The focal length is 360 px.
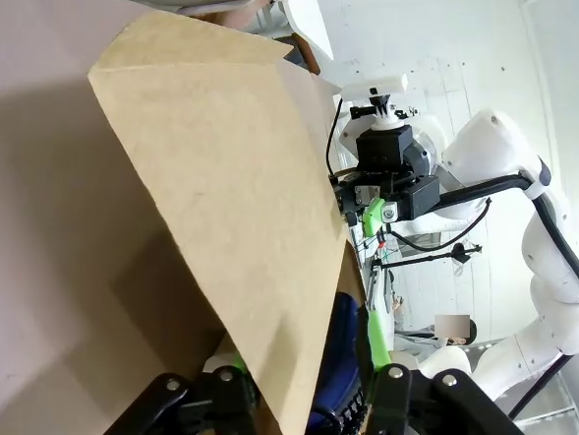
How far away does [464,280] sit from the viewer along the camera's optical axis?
3.342 metres

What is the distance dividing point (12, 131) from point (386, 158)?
1.131 ft

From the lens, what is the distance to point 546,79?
246.1 centimetres

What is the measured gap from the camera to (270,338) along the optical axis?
0.482ft

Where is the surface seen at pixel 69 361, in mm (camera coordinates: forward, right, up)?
(136, -104, -68)

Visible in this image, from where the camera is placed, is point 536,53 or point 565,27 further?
point 536,53

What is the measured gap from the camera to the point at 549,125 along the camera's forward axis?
260.9 centimetres

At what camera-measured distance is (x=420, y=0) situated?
8.266 ft

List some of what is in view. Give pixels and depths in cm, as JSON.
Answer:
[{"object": "pouch", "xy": [340, 366], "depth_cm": 23.6}]

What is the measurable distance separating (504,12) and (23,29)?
3.439m

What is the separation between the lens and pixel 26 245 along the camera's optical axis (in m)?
0.128

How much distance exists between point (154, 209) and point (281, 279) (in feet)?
0.331

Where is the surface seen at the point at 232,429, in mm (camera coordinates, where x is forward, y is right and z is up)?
(81, -15, -55)

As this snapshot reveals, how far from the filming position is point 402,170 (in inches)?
14.84

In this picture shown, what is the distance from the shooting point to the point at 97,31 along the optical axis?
0.607ft

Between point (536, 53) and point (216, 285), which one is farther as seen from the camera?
point (536, 53)

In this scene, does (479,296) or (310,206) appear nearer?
(310,206)

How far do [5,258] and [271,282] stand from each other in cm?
12.3
